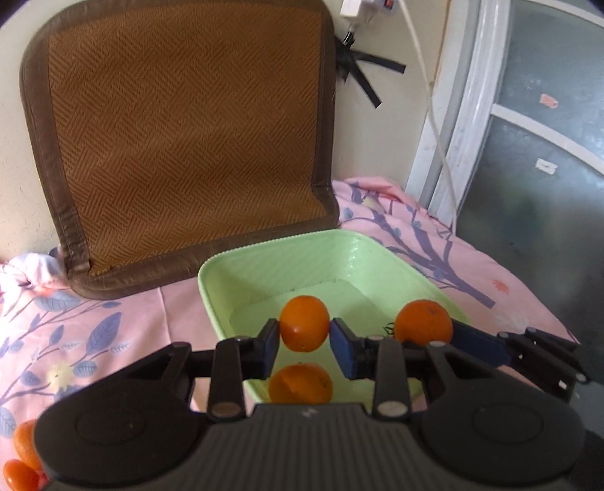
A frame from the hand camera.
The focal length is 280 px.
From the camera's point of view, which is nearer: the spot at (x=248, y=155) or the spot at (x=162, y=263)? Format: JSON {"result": "spot at (x=162, y=263)"}
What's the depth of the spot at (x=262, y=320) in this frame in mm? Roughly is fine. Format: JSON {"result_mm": 237}
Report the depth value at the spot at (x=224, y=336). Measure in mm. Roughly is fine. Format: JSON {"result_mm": 154}
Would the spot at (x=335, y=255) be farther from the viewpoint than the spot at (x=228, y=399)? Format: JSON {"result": true}
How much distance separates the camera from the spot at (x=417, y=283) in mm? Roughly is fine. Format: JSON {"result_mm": 235}
